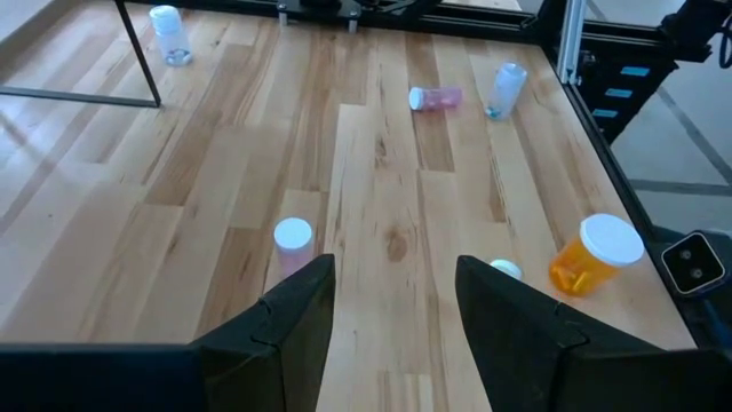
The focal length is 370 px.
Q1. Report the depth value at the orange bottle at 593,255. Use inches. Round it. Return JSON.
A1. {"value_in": 11}

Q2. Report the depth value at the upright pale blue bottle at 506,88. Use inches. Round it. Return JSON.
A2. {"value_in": 17}

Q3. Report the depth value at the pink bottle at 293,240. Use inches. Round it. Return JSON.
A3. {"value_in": 10}

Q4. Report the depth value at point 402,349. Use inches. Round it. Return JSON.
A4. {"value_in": 11}

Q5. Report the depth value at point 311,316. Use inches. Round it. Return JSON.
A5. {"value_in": 3}

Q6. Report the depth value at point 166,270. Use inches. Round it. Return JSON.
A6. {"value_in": 12}

